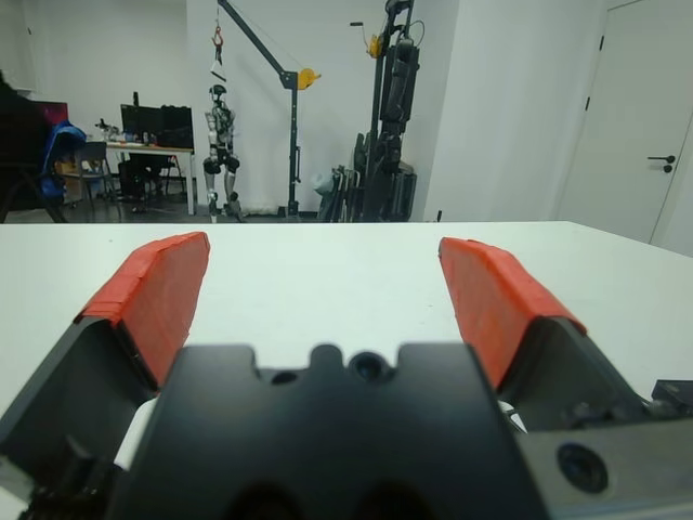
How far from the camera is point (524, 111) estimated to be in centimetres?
188.0

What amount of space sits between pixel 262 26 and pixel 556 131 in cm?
191.7

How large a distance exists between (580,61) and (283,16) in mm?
1780

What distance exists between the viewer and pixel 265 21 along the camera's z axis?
2.04 m

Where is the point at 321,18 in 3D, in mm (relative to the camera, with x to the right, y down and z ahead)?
(-31, -1625, 2076)

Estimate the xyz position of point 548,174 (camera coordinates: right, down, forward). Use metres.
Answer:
(1.397, -0.613, 2.037)

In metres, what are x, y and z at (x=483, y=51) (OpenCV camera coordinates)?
(0.853, -1.196, 1.749)

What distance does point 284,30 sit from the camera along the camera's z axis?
2069 millimetres

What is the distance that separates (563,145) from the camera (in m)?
1.97

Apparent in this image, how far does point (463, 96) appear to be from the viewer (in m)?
1.83

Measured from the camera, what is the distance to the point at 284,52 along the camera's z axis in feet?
6.92

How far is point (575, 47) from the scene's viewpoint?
69.61 inches

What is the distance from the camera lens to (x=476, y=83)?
1806 mm

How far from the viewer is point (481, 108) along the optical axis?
6.089ft

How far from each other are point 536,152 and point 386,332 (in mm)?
2220
